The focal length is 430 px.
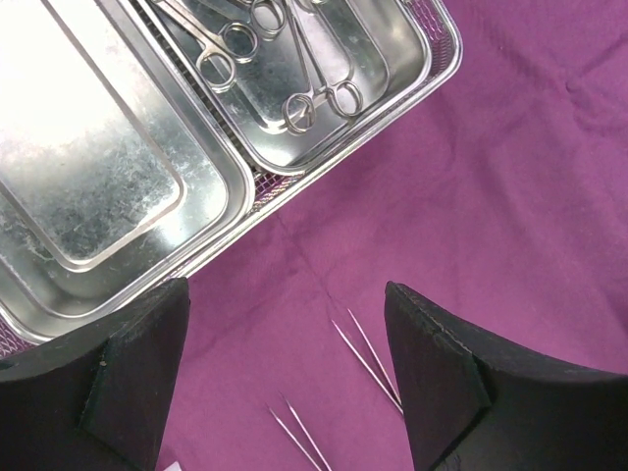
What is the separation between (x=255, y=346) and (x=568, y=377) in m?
0.266

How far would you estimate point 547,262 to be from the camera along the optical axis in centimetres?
41.4

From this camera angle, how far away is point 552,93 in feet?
1.373

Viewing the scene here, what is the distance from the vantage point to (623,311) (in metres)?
0.450

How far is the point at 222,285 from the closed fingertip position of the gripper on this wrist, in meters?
0.166

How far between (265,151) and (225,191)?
4.4cm

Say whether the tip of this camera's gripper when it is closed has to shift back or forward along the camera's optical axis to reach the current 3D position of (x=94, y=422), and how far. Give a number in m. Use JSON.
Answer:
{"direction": "back", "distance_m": 0.073}

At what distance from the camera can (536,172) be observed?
41.1 cm

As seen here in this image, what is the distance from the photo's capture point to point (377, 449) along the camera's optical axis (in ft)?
1.134

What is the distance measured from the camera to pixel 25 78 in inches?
10.09

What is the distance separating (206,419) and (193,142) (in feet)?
0.647

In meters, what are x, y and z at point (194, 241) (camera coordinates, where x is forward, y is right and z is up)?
(0.289, -0.082, -0.004)

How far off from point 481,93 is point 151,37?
286 mm

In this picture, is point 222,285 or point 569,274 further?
point 569,274

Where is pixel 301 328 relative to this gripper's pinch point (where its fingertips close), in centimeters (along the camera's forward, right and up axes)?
(17.6, 0.1, -5.2)

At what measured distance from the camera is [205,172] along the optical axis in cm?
29.7

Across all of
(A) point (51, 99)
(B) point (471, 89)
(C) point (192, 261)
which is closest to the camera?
(C) point (192, 261)

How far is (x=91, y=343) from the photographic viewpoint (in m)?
0.084

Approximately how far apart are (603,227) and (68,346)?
498mm

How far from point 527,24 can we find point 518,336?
0.964ft

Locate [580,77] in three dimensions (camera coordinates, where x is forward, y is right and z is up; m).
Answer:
(0.431, 0.263, 0.157)

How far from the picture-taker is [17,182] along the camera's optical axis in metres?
0.255

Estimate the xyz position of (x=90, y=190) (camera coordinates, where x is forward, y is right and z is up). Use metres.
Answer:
(0.269, -0.146, 0.029)

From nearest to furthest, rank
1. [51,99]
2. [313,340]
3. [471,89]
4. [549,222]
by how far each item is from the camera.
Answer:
[51,99] < [313,340] < [471,89] < [549,222]

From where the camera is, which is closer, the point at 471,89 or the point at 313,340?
the point at 313,340

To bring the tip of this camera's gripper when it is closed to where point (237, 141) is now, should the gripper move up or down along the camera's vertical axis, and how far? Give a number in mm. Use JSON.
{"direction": "up", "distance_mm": 77}

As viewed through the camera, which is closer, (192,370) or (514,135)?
(192,370)
